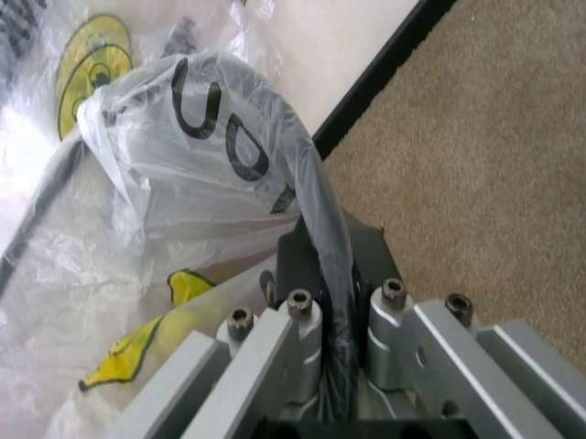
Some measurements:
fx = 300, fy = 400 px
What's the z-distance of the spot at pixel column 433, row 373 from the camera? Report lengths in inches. 2.9 in.
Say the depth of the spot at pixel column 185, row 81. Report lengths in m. 0.139 m.
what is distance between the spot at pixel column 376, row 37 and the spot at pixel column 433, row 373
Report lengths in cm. 48.3 cm.
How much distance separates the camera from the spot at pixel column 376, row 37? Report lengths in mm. 473 mm.
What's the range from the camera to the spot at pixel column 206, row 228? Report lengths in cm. 16.4 cm.
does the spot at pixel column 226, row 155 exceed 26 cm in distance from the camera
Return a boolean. False
